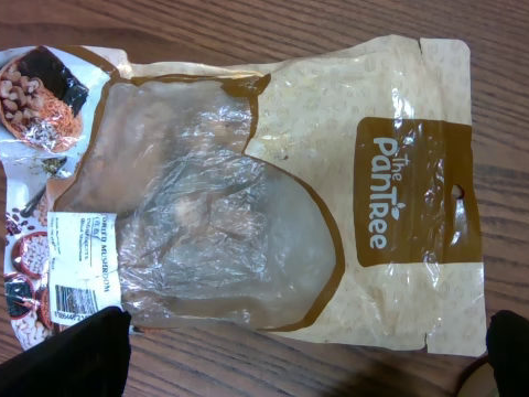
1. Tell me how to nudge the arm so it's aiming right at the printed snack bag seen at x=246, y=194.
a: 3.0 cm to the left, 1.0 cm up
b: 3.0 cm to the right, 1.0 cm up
a
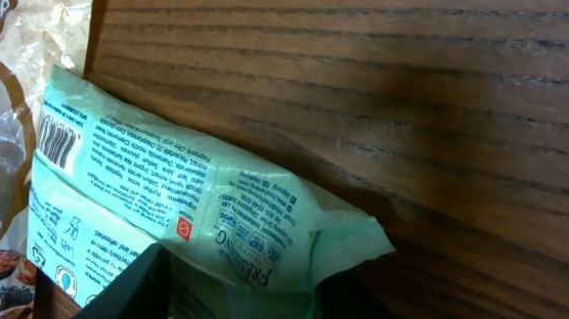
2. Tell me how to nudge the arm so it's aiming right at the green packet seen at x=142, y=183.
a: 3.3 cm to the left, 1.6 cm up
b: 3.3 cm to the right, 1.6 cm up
a
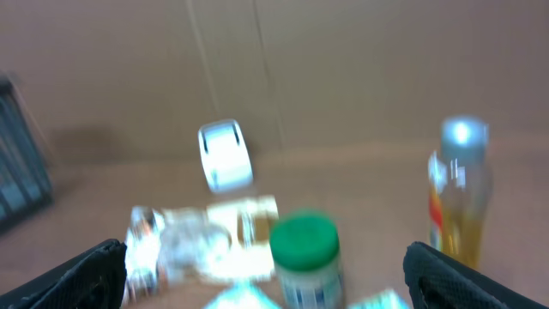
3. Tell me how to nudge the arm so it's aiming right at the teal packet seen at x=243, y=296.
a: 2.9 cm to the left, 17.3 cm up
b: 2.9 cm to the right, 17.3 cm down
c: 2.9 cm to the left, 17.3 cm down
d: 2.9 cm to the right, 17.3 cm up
c
